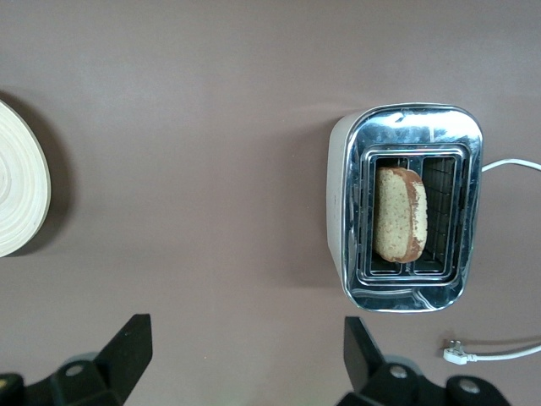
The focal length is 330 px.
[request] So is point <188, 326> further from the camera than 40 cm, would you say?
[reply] Yes.
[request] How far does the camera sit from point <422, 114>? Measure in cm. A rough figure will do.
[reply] 35
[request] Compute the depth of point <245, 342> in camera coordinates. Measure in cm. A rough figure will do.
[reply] 62
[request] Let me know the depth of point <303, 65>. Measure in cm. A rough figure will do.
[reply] 51
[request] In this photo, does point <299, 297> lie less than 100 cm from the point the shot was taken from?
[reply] Yes.
